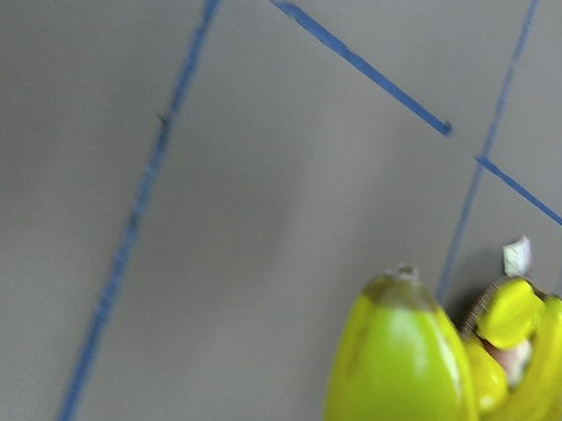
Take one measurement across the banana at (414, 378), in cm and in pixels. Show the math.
Physical size ≈ 4.2 cm
Edges: (331, 378), (470, 378)
Size in the image = 470 - 331 = 139 px
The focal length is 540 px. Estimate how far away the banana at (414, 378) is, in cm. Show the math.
Depth = focal length · physical size / size in the image = 540 · 4.2 / 139 = 16.3 cm
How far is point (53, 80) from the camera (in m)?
0.286
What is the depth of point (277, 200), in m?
0.422
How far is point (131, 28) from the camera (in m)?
0.310
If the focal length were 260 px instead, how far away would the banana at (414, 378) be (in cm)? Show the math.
Depth = focal length · physical size / size in the image = 260 · 4.2 / 139 = 7.9 cm
